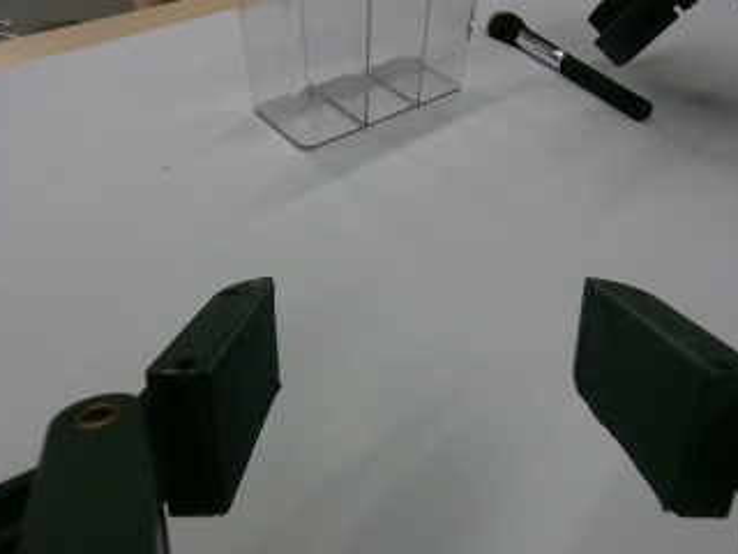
the spot at pixel x=88, y=264 z distance from camera: 22 cm
camera range to the spot at pixel x=598, y=354: 9 cm
the spot at pixel x=284, y=125 camera depth: 28 cm
more remote of the spot at pixel x=619, y=340 and the spot at pixel x=374, y=402: the spot at pixel x=374, y=402
the spot at pixel x=695, y=363 depth value: 7 cm
the spot at pixel x=190, y=349 depth: 7 cm
the spot at pixel x=374, y=402 ↔ the spot at pixel x=695, y=363 distance: 13 cm
